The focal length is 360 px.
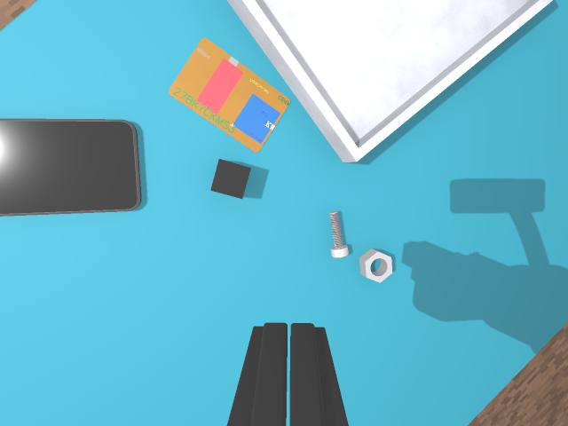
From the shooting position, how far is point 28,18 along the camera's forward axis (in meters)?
0.261

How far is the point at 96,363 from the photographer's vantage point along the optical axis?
299mm

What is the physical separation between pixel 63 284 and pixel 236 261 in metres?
0.138

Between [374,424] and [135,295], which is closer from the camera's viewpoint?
[135,295]

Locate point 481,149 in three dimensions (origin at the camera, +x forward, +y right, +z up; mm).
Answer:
(347, 191, 61)

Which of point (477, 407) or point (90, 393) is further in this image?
point (477, 407)

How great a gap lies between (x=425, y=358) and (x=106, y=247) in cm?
31.9

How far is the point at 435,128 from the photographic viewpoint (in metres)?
0.335

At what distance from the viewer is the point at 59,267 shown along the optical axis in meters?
0.285

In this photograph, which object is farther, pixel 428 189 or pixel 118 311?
pixel 428 189

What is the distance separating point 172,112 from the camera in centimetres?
28.8

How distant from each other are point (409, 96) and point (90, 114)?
26.8 centimetres

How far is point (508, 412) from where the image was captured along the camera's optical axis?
1293mm

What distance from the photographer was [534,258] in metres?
0.374

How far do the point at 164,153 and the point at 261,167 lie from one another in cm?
8.0

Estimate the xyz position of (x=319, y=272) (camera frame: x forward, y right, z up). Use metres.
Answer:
(0.329, 0.032, -0.055)

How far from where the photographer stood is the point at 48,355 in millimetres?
291
